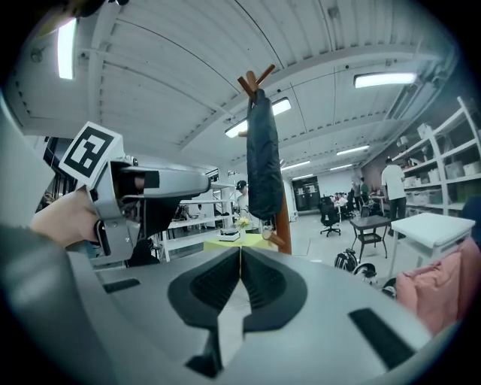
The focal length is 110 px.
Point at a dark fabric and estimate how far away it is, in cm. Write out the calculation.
Location: (266, 192)
Edge pixels: (246, 155), (278, 154)
Size in the image = √((278 - 246)² + (155 - 154)²) = 32 px
Actual size ≈ 5.8 cm
Distance from the camera = focal length × actual size / size in the image = 110 × 5.8 / 32 = 19.9 cm
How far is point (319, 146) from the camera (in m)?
3.087
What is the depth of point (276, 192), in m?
0.184
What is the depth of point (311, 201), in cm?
491.6
